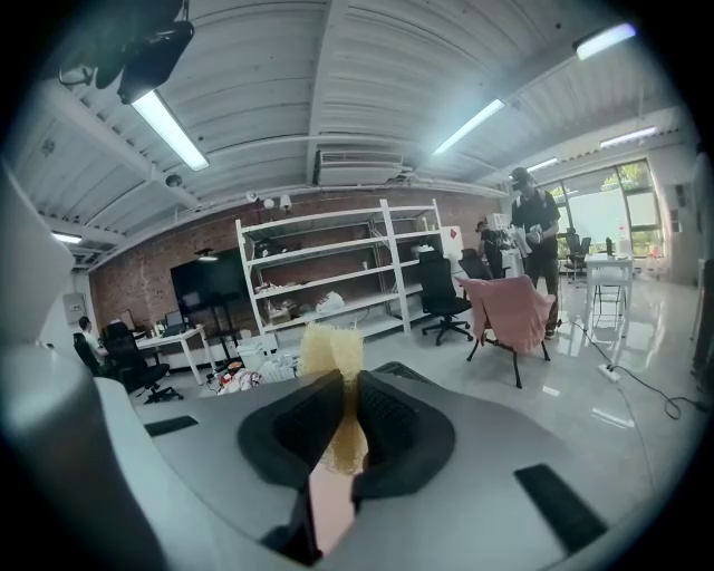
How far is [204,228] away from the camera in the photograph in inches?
84.53

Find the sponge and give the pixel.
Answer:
[331,363]

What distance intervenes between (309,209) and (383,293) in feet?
6.114

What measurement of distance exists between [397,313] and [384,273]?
0.733 metres

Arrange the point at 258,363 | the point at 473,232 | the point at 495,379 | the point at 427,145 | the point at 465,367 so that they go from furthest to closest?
the point at 473,232
the point at 427,145
the point at 258,363
the point at 465,367
the point at 495,379

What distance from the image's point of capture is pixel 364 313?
2903mm

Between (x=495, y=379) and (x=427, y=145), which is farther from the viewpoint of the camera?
(x=427, y=145)

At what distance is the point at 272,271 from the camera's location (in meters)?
2.494

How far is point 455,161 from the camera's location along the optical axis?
8.464 feet

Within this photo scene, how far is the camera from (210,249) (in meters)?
1.915

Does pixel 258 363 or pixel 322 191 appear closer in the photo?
pixel 258 363

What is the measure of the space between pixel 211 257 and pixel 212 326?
3.621 ft

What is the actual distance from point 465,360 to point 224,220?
12.423ft

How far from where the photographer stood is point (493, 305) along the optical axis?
95.8cm

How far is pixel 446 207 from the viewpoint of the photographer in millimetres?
3333

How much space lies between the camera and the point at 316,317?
2.107 m

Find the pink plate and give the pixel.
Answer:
[331, 507]

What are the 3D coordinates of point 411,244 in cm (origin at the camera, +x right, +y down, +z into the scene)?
(108.0, -82.3, 295.6)

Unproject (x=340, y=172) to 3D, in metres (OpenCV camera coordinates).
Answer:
(-0.176, -1.749, 2.212)

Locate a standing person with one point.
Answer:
(537,241)

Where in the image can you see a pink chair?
(512, 312)
